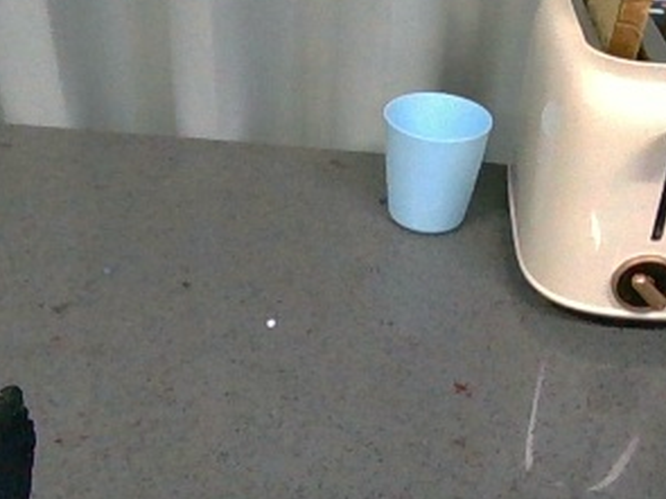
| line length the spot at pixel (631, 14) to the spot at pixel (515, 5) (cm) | 16.2 |
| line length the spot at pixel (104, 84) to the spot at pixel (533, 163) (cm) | 38.4 |
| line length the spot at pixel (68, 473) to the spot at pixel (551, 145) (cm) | 33.8 |
